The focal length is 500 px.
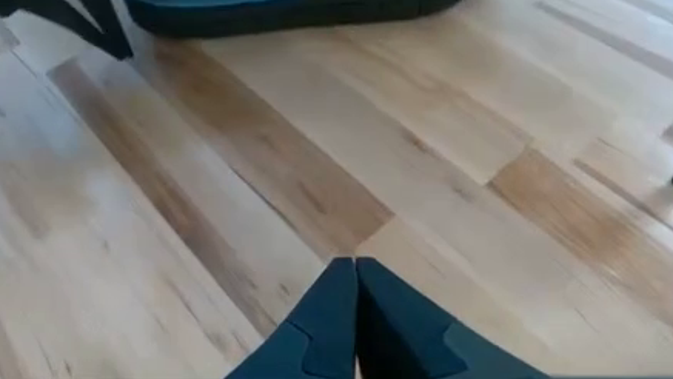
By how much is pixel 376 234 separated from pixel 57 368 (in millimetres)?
156

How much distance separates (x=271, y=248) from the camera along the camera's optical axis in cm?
24.2

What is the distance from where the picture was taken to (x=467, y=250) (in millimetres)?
239

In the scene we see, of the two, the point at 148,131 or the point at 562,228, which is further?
the point at 148,131

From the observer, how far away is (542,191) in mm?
255

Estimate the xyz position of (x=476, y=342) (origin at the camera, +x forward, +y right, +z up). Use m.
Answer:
(0.070, 0.019, -0.021)

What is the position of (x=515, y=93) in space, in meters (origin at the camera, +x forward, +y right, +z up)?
(0.291, 0.102, 0.055)

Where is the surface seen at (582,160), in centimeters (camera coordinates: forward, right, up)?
(26.5, 12.8, 1.5)

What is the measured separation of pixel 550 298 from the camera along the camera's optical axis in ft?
0.740

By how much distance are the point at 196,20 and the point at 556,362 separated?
0.896 feet

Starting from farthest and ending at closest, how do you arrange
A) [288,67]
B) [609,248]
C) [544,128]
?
[288,67]
[544,128]
[609,248]

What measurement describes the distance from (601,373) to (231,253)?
0.169 m

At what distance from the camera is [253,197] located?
258 mm

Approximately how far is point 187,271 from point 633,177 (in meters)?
0.228

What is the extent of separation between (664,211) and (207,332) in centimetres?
22.4

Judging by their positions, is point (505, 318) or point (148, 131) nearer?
point (505, 318)

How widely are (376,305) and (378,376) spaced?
12mm

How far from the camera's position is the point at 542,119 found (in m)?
0.281

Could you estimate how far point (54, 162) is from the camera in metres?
0.275

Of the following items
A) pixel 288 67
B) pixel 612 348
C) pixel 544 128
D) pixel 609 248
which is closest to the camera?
pixel 612 348

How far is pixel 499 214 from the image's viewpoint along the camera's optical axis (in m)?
0.249

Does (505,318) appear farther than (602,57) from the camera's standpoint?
No

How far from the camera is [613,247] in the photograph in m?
0.238
